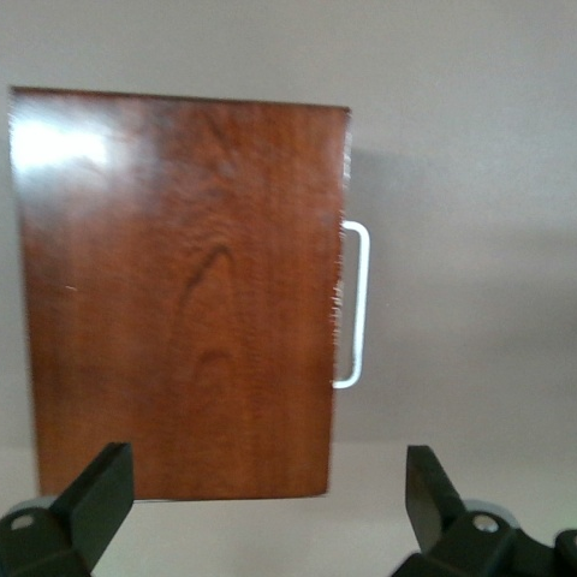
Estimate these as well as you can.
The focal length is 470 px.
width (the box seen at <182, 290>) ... 25.3 centimetres
